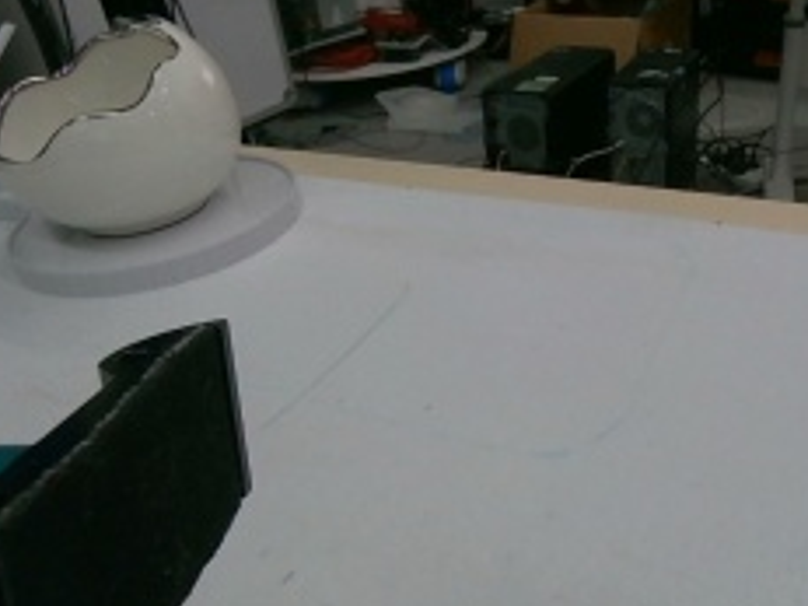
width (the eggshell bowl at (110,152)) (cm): 12.3
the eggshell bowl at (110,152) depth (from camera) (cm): 38.4
